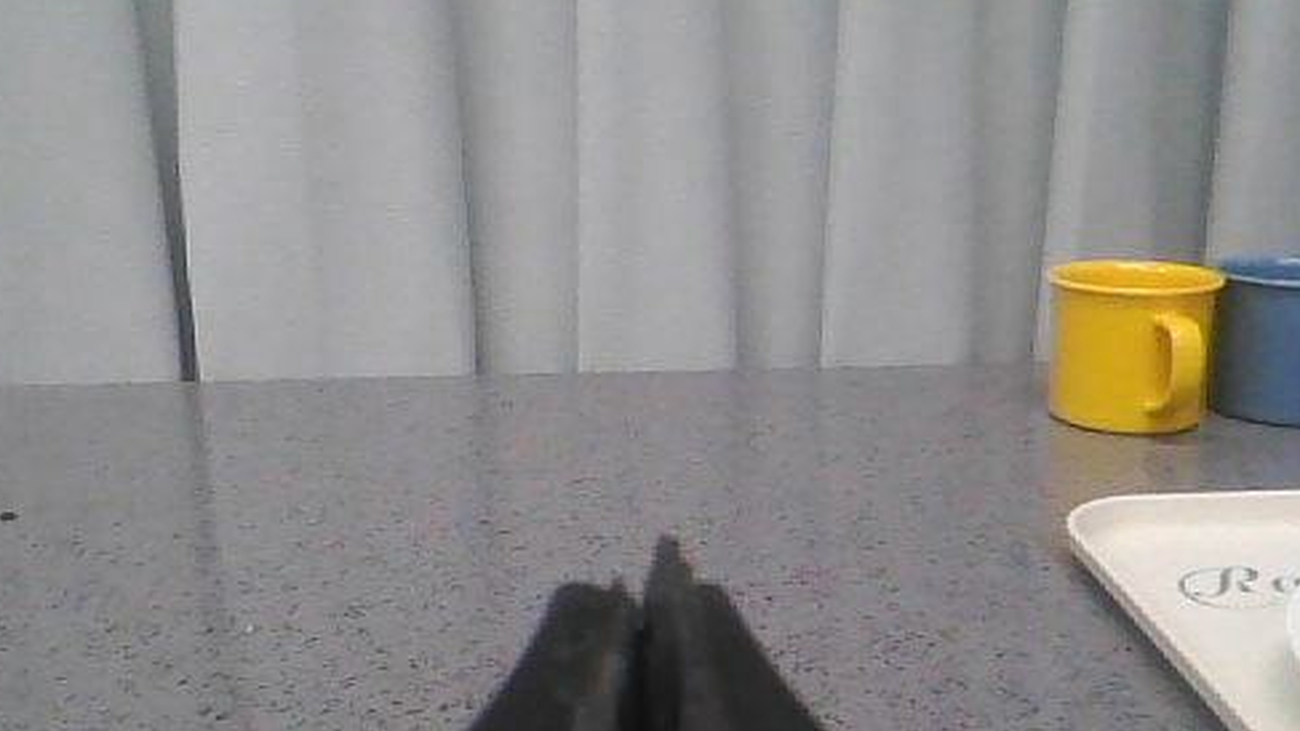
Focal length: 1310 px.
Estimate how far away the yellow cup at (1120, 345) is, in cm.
59.2
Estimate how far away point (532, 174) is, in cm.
70.8
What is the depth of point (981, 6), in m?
0.691
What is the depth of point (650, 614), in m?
0.117
